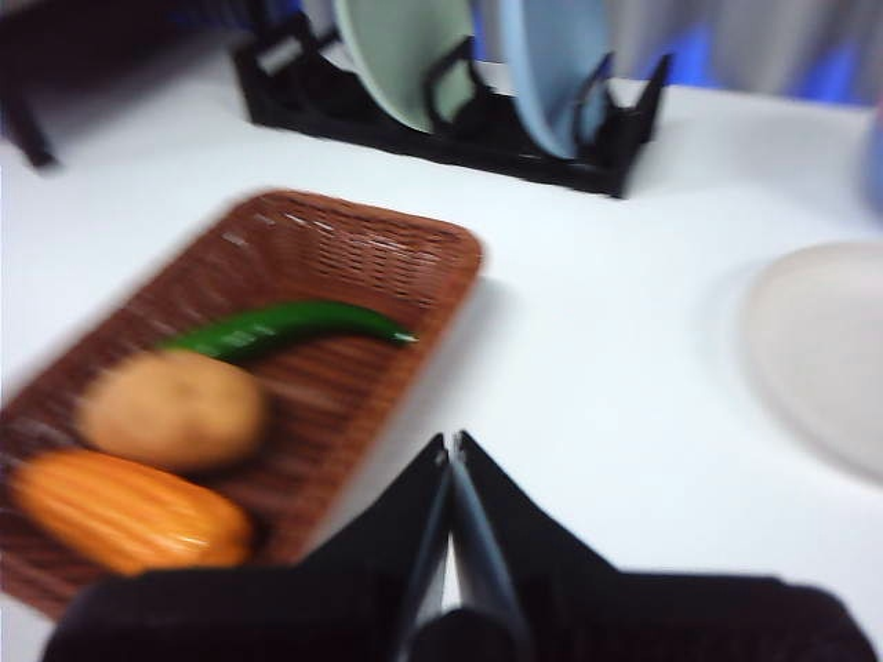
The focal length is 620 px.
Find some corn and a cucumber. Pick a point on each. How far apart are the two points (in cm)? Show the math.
Corn: at (131, 512), depth ~ 28.3 cm
Cucumber: at (283, 333), depth ~ 39.7 cm
Difference in the image plane ~ 8.9 cm
Depth difference = 39.7 - 28.3 = 11.4 cm
Distance = sqrt(difference in the image plane**2 + depth difference**2) = sqrt(8.9**2 + 11.4**2) = 14.5 cm
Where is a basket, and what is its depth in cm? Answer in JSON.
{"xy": [320, 389], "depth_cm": 39.4}
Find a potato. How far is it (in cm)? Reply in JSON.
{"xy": [173, 408], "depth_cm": 31.3}
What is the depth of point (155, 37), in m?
0.880
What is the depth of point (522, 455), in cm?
37.2
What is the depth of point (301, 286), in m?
0.468
